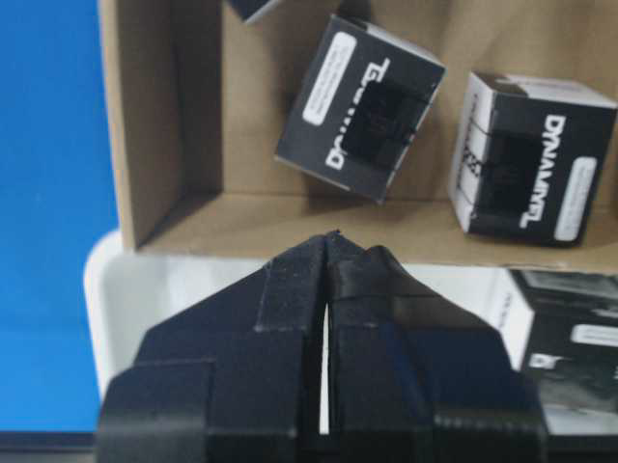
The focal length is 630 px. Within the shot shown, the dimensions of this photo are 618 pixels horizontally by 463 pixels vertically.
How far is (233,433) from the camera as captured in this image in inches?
3.08

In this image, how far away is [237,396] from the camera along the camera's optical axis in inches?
3.07

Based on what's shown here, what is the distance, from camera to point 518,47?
27.6 centimetres

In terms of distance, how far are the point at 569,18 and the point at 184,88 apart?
174 mm

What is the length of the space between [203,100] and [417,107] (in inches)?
4.31

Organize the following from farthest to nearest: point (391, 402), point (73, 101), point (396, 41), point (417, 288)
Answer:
point (73, 101), point (396, 41), point (417, 288), point (391, 402)

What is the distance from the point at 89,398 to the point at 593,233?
0.287 m

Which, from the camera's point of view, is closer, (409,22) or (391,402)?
(391,402)

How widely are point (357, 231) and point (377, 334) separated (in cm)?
18.7

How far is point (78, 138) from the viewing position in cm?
30.9

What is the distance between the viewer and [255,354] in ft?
0.271

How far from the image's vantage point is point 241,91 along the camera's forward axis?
0.293 metres

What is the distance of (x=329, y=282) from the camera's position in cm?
12.7

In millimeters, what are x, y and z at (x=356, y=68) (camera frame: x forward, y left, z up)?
(233, -19, 64)

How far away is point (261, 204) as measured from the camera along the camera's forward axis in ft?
0.993

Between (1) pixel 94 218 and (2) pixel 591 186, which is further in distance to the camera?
(1) pixel 94 218

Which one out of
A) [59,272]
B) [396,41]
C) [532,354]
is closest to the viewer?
[396,41]

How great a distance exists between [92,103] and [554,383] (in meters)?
0.249

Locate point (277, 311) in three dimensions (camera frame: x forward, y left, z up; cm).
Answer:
(9.9, 0.4, -1.1)

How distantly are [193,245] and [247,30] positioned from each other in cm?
10.2

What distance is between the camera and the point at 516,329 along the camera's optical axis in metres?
0.280

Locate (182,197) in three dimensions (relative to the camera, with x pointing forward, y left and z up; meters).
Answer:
(0.307, 0.060, 0.021)
